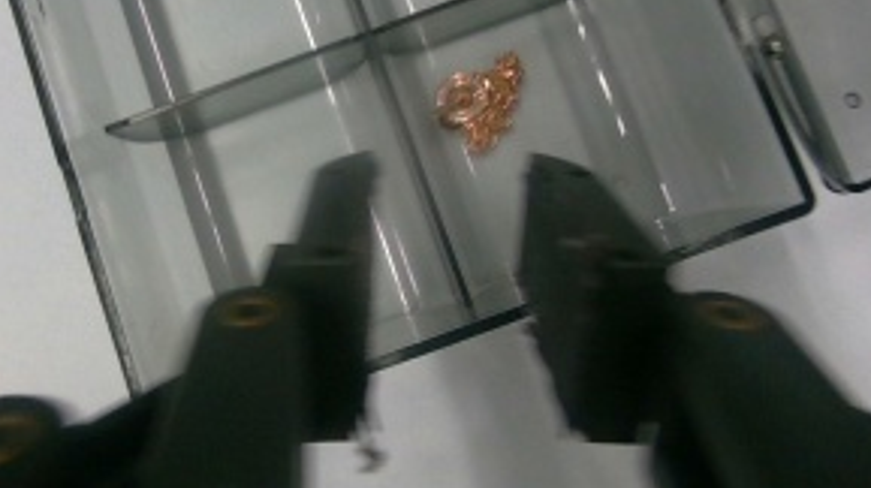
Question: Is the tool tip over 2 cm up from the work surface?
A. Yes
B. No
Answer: A.

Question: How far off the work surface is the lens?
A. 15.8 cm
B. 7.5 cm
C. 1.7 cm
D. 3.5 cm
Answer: A.

